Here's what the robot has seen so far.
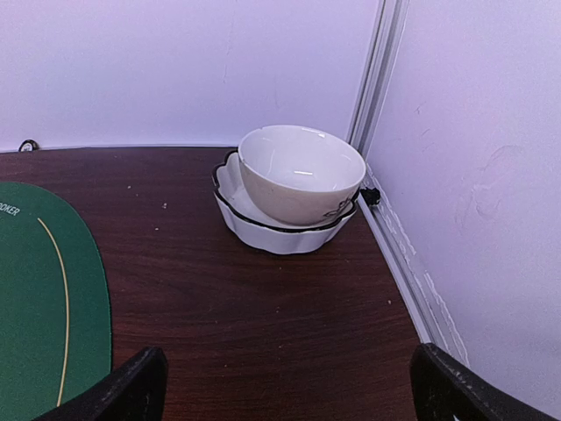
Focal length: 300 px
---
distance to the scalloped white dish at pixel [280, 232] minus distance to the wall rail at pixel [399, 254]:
-7.3cm.
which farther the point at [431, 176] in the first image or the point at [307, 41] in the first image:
The point at [307, 41] in the first image.
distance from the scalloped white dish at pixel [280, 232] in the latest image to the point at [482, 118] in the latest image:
20.7cm.
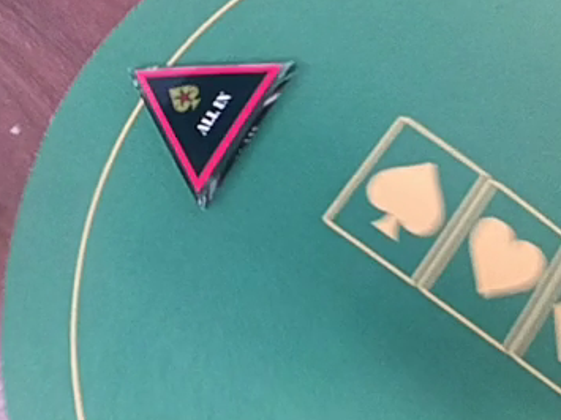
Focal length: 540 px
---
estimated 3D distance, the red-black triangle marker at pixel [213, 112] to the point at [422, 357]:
12.4cm.
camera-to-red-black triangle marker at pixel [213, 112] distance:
20.9cm.
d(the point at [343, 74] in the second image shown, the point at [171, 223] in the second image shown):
9.3cm.
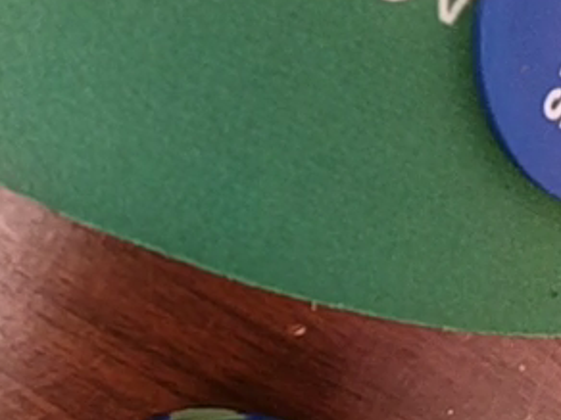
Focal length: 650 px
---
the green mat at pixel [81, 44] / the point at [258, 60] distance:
2.3cm.
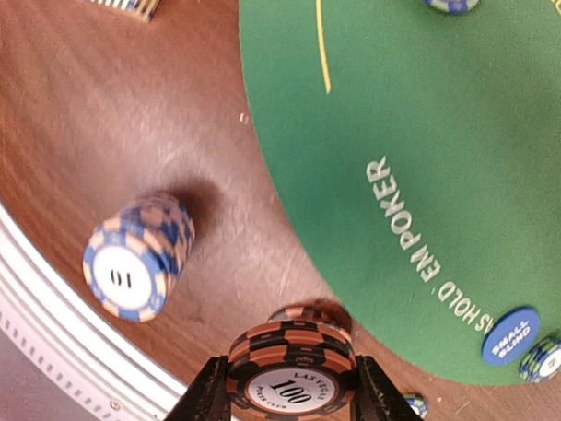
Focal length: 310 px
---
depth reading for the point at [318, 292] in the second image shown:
19.9cm.
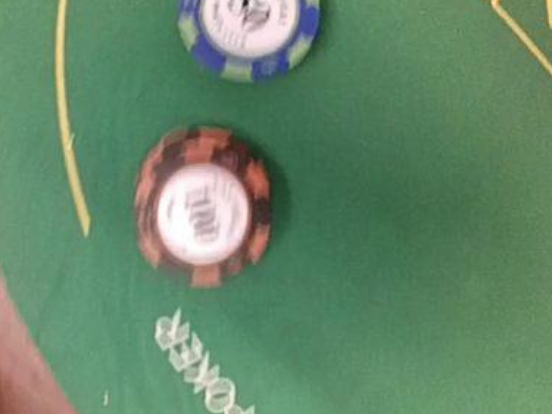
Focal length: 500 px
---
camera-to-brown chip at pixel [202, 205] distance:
14.0cm.
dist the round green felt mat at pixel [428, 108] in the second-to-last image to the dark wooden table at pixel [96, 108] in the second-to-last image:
16.6cm.
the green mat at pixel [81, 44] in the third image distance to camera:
7.8cm.
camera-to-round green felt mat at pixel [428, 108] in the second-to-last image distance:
12.8cm.
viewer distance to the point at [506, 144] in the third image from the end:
8.7cm.
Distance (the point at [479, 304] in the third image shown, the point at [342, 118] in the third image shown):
3.6cm.
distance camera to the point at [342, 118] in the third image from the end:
8.6cm.
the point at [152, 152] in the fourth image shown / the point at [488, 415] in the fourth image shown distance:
32.8cm.
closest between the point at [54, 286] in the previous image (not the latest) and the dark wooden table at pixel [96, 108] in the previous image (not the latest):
The dark wooden table at pixel [96, 108] in the previous image (not the latest).
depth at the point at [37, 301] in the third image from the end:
8.8cm.
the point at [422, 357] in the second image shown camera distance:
19.1cm.
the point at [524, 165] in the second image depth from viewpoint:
20.7cm.
